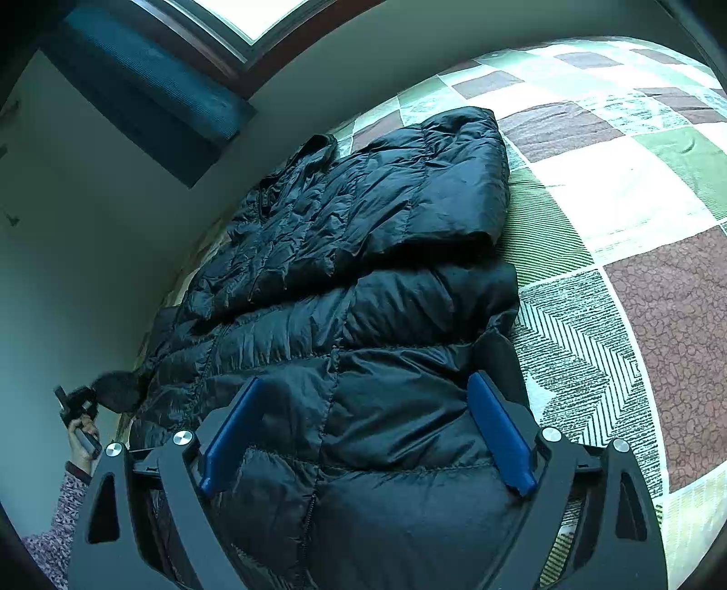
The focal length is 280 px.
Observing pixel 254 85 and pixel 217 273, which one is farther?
pixel 254 85

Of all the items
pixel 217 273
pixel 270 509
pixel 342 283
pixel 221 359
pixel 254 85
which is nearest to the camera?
pixel 270 509

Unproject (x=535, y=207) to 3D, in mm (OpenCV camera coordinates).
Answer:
(115, -64, 157)

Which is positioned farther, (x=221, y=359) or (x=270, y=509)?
(x=221, y=359)

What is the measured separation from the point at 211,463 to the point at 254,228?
40.3 cm

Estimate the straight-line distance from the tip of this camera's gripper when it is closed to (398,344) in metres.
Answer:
0.04

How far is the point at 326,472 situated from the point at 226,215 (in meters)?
0.84

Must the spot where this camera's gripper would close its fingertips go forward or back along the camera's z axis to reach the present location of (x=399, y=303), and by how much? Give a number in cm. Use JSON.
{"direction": "forward", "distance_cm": 2.6}

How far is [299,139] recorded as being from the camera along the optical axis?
0.65 m

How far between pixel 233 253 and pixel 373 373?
353 millimetres

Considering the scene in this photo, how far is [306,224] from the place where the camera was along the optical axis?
0.27 metres

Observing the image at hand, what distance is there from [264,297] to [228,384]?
0.09m

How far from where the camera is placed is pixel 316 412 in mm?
151

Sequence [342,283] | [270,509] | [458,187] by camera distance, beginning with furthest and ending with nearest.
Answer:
1. [342,283]
2. [458,187]
3. [270,509]

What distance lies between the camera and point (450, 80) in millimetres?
383

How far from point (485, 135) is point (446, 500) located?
227 millimetres

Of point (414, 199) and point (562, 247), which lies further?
point (414, 199)

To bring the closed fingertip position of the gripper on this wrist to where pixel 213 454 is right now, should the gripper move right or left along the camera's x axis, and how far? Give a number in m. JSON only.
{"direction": "left", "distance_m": 0.047}

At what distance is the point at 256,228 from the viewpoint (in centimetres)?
40.5

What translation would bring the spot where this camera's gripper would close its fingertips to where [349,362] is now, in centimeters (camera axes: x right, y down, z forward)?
(-1.1, 0.0, 3.5)

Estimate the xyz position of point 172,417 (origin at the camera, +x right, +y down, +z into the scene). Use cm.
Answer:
(-19.5, 11.6, 21.5)

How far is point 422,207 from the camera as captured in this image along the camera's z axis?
16.0cm

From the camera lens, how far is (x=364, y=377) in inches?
5.97

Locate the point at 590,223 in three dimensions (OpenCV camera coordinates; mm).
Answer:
(136, -48, 124)

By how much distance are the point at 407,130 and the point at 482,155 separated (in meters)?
0.10

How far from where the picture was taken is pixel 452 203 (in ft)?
0.48

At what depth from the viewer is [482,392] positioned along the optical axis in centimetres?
10.1
